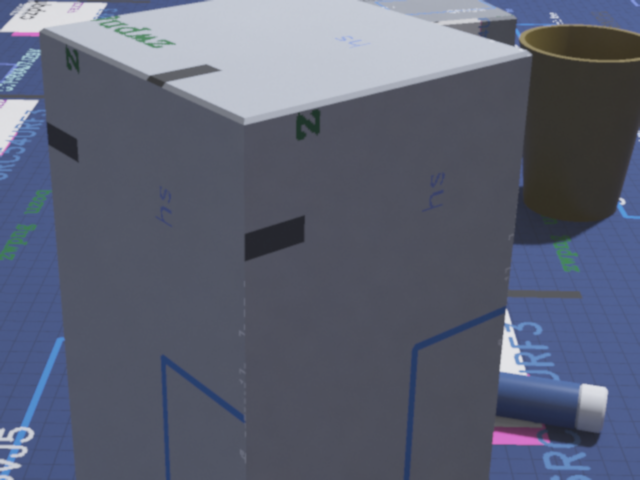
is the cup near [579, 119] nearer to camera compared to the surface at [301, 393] No.
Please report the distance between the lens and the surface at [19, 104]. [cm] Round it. 81 centimeters.
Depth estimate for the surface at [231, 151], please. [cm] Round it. 19 centimeters.
